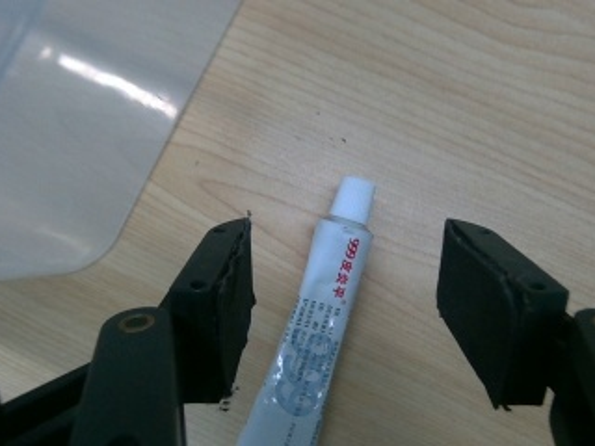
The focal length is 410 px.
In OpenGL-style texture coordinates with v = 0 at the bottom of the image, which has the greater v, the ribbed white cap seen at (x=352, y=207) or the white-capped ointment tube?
The ribbed white cap

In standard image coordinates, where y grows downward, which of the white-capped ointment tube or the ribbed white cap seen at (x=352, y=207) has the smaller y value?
The ribbed white cap

